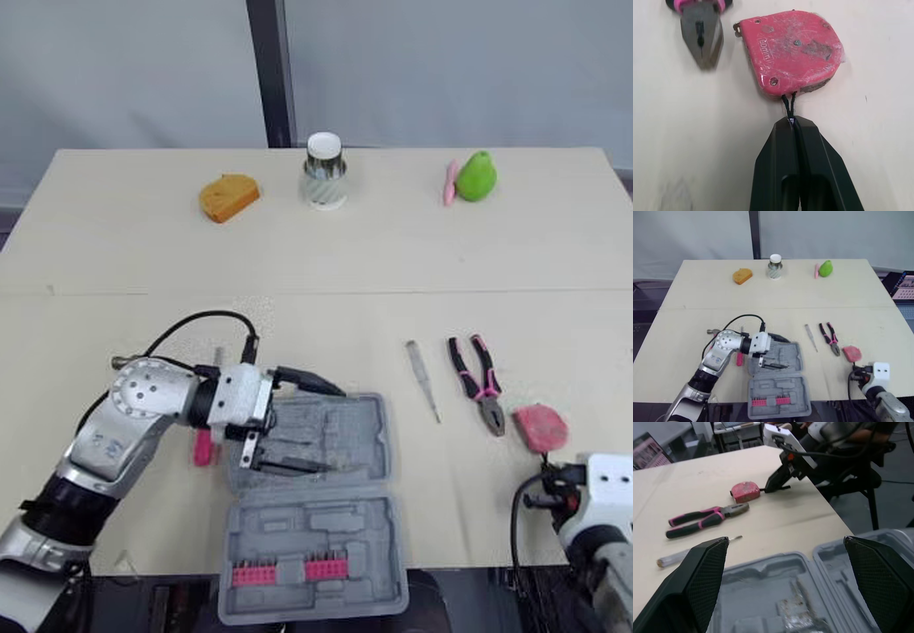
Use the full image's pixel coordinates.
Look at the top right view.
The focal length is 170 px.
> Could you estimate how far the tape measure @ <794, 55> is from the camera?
approximately 10.2 centimeters
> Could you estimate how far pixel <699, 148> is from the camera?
approximately 9.4 centimeters
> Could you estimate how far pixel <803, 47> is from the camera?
approximately 10.6 centimeters
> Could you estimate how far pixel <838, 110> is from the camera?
approximately 10.6 centimeters
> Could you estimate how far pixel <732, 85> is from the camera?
approximately 11.0 centimeters
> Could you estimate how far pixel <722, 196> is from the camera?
approximately 8.4 centimeters
